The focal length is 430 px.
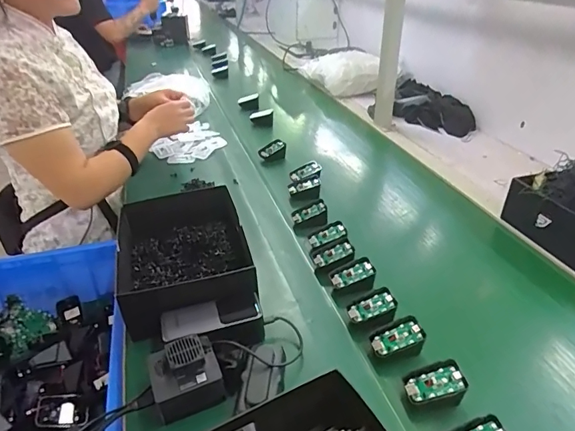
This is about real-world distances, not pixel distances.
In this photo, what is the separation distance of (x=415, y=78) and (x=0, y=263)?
1.336 meters

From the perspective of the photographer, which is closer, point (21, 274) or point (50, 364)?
point (50, 364)

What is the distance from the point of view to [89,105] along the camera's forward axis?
910mm

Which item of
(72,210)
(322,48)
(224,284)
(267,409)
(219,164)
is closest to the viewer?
(267,409)

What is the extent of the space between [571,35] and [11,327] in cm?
148.7

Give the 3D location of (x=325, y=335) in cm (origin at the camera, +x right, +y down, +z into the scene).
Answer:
(5.3, 16.8, 60.8)

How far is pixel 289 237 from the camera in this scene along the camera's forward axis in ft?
2.599

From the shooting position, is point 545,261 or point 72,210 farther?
point 72,210

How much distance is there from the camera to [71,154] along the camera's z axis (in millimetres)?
835

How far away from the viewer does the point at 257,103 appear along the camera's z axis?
1.480 m

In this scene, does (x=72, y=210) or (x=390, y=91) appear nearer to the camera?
(x=72, y=210)

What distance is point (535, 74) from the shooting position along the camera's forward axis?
1.223 m

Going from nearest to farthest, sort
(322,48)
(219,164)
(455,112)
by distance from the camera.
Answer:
1. (219,164)
2. (455,112)
3. (322,48)

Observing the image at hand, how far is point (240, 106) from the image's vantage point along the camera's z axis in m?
1.455

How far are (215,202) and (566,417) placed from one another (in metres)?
0.594

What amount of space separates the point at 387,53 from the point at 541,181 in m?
0.538

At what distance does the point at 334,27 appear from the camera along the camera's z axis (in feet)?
7.197

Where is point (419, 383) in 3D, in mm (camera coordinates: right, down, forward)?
(156, 200, 515)

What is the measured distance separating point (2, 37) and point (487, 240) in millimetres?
1044

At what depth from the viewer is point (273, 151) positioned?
1.089 m

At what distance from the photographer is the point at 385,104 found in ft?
3.987

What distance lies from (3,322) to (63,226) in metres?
0.226

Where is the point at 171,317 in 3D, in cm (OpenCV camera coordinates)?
(-15.2, 13.4, 57.0)
